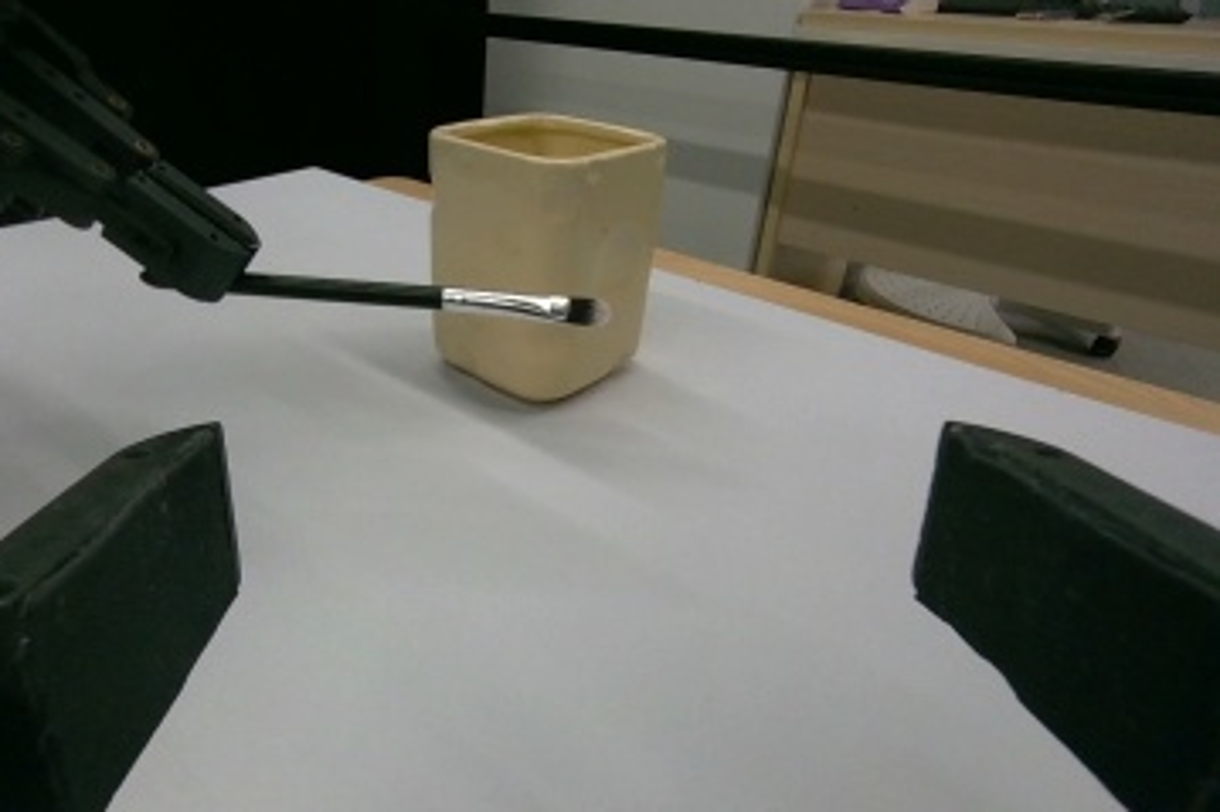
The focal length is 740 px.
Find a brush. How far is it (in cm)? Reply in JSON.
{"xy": [365, 293], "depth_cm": 23.8}
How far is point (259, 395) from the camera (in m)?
0.331
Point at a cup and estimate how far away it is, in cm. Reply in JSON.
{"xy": [545, 178], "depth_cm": 27.4}
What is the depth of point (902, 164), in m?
1.287
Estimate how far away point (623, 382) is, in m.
0.355
